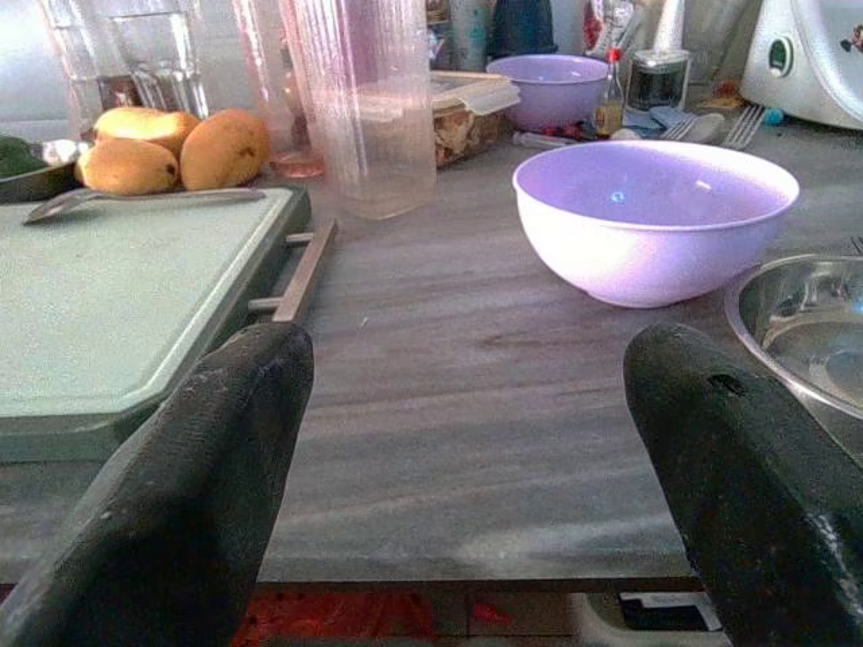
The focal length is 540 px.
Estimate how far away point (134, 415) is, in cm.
20.5
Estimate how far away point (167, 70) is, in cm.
58.9
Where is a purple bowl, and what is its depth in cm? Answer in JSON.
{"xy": [653, 214], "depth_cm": 32.0}
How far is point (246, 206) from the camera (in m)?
0.401
